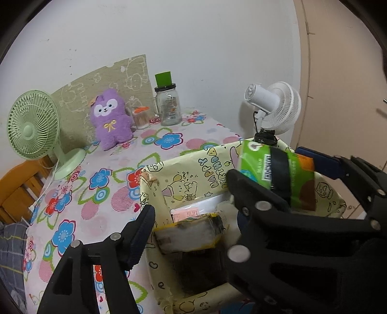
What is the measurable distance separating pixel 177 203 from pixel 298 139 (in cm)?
123.0

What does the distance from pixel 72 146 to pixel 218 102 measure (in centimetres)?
71.8

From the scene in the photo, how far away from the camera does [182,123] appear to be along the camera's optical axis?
0.499 metres

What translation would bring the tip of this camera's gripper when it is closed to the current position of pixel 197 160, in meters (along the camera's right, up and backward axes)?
(0.002, 0.044, -0.051)

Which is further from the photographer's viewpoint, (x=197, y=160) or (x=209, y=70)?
(x=209, y=70)

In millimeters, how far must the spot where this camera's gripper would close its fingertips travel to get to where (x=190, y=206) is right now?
92

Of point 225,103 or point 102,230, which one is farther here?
point 225,103

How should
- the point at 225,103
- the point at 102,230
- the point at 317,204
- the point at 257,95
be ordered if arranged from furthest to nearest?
1. the point at 225,103
2. the point at 257,95
3. the point at 102,230
4. the point at 317,204

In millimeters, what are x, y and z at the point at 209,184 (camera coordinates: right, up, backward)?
(21, -22, -208)

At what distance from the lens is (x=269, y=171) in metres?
0.105

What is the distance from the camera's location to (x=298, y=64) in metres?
0.678

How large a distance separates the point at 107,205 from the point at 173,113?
352mm

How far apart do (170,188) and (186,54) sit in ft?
1.895

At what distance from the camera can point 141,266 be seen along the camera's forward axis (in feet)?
0.545

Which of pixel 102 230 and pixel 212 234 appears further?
pixel 102 230

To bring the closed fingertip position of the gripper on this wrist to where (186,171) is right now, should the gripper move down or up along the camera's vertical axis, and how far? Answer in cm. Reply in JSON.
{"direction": "up", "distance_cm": 3.1}

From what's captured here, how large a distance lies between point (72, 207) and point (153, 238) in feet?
0.985

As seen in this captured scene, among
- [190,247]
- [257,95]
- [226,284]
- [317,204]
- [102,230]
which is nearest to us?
[226,284]

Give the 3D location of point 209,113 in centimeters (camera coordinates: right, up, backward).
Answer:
(7.2, 27.4, -69.4)

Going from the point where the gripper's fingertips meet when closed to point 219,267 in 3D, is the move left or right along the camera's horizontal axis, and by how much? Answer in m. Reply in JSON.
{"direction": "right", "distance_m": 0.023}

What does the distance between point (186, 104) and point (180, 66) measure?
7.03 inches

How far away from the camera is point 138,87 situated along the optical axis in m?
0.491

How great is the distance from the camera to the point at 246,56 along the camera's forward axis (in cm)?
57.4

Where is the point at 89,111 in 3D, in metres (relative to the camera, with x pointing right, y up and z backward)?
(-0.418, 0.225, -0.449)

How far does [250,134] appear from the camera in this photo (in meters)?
0.903

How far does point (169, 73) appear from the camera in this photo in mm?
398

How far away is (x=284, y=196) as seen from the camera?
0.309ft
